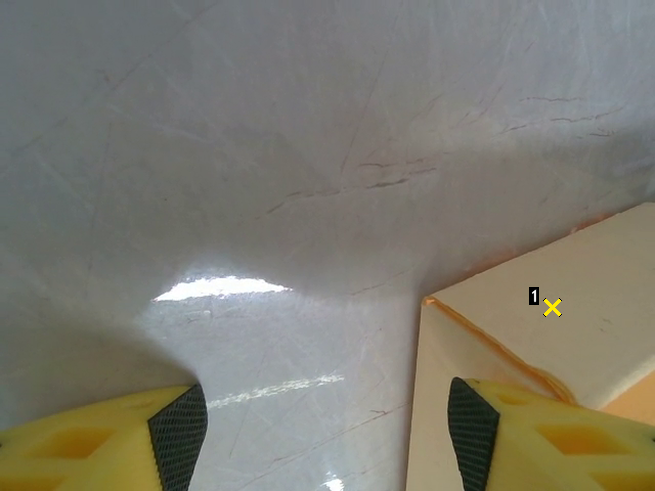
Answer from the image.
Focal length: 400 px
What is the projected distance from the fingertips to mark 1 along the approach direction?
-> 1.5 cm
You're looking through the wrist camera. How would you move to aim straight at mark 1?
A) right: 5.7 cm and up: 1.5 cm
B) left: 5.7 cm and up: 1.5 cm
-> A) right: 5.7 cm and up: 1.5 cm
